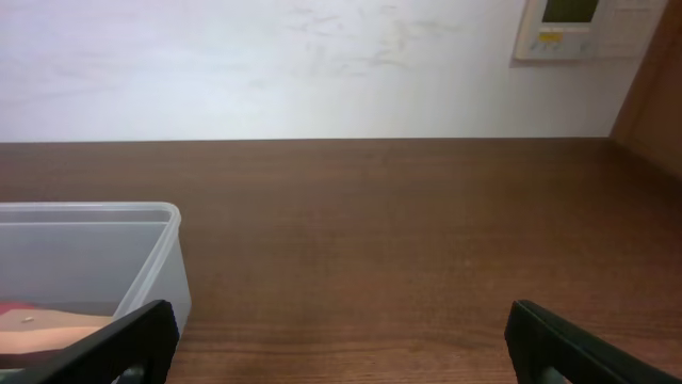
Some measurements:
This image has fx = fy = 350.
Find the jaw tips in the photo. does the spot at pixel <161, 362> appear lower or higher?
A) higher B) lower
B)
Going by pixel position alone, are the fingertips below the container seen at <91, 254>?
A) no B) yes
B)
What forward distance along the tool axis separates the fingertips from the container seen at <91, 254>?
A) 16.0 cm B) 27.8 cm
A)
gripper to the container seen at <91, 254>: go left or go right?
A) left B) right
A)
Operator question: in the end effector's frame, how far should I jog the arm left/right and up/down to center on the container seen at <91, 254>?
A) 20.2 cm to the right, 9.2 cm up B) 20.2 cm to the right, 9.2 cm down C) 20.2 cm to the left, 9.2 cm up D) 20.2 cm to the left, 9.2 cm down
D)
